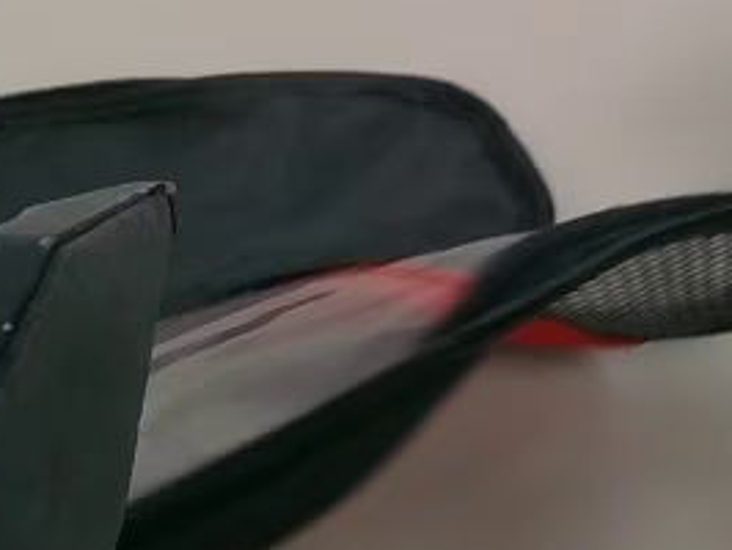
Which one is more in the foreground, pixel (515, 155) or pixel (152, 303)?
Pixel (152, 303).
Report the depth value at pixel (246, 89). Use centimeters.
39.4 centimeters.
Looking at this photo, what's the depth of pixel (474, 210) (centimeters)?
33.3 centimeters.
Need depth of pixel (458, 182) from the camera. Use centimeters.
34.5 centimeters.
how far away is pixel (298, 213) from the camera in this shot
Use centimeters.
34.5 centimeters.
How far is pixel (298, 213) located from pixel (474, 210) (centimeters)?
5.6 centimeters.
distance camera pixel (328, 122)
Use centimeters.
37.5 centimeters.
